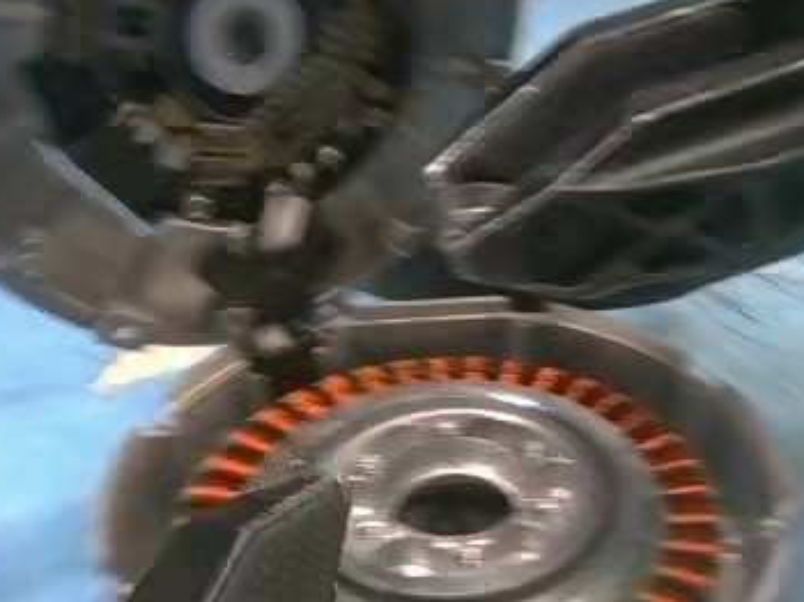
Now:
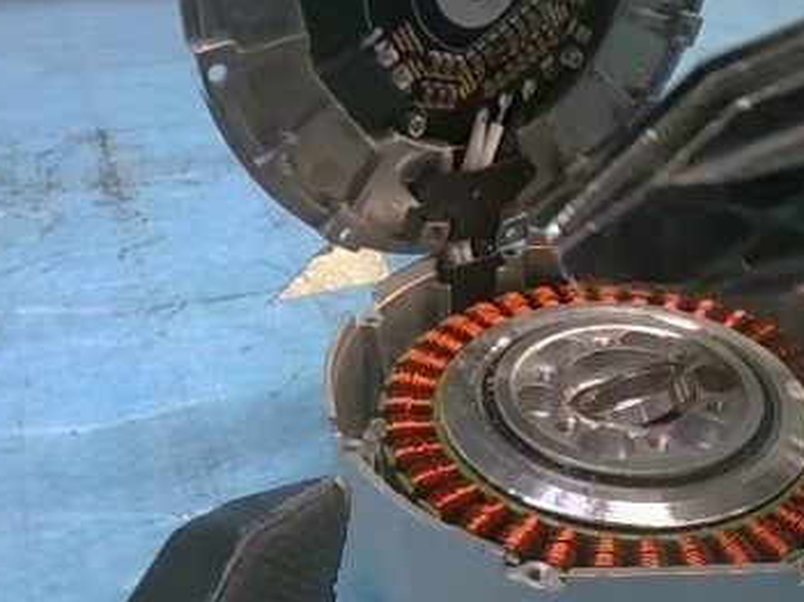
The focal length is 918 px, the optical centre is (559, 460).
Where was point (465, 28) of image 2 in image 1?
[239, 95]
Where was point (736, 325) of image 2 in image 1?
[580, 396]
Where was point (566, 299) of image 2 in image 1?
[393, 380]
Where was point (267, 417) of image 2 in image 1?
[69, 533]
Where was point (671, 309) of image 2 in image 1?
[509, 384]
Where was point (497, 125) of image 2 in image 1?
[293, 197]
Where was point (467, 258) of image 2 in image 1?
[277, 342]
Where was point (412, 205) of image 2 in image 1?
[205, 292]
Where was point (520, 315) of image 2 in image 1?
[342, 402]
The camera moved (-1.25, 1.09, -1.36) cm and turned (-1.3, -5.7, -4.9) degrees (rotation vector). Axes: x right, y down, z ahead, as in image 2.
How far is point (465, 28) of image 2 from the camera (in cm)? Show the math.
In image 1: (239, 95)
Lens distortion: small
With the camera's turn undone = (239, 95) rotated by (1.3, 5.7, 4.9) degrees = (368, 59)
Parallax in x = 368 − 465 = -97 px
Pixels from centre = 368 − 559 = -191 px
Depth = (focal length × move right − pixels from centre × move ahead) / parallax = (918 × (-1.25) − (-191) × (-1.36)) / (-97) = (-1147.5 − 259.76) / (-97) = -1407.26 / (-97) = 14.5 cm
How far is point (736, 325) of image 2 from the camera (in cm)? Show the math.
In image 1: (580, 396)
Lens distortion: small
With the camera's turn undone = (580, 396) rotated by (1.3, 5.7, 4.9) degrees = (678, 380)
Parallax in x = 678 − 736 = -58 px
Pixels from centre = 678 − 559 = 119 px
Depth = (focal length × move right − pixels from centre × move ahead) / parallax = (918 × (-1.25) − 119 × (-1.36)) / (-58) = (-1147.5 − (-161.84)) / (-58) = -985.66 / (-58) = 17.0 cm
